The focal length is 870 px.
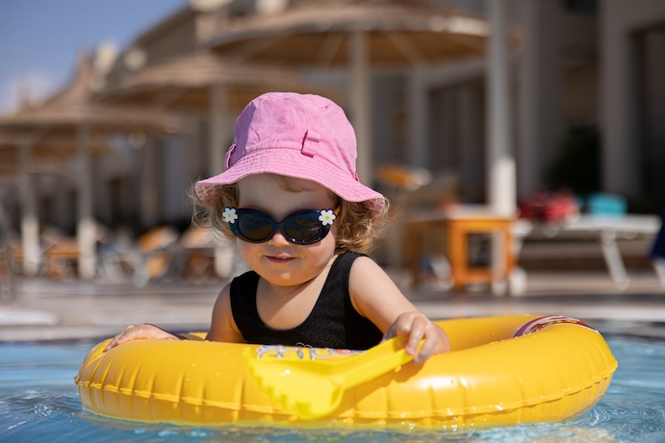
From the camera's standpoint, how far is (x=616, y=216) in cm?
855

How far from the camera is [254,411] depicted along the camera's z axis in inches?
70.5

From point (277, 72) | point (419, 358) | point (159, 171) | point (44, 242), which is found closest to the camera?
point (419, 358)

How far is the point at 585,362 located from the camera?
205cm

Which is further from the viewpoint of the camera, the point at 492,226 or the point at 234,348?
the point at 492,226

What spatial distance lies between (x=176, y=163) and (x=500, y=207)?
21201 millimetres

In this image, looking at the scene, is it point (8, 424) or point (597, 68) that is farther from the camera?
point (597, 68)

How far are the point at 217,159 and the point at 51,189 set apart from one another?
31770mm

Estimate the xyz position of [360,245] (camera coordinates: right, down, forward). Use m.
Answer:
(0.08, 0.07, 2.48)

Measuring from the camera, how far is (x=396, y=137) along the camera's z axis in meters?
22.9

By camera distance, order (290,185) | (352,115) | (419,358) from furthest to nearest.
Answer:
(352,115)
(290,185)
(419,358)

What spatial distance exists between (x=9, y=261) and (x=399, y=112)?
1775 centimetres

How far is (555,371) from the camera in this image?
1930mm

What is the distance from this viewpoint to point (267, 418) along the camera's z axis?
5.89ft

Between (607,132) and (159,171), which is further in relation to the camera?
(159,171)

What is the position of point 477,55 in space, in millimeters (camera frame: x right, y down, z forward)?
(1651, -1892, 9845)

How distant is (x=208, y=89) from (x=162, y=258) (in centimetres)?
328

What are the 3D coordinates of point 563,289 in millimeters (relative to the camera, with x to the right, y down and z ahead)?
(2061, 610, 7726)

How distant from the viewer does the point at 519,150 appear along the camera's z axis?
16.6 m

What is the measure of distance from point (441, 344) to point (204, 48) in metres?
7.61

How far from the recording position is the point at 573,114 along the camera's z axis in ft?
69.4

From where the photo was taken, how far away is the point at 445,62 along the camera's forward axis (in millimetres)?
10381

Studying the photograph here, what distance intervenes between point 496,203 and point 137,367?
561 centimetres
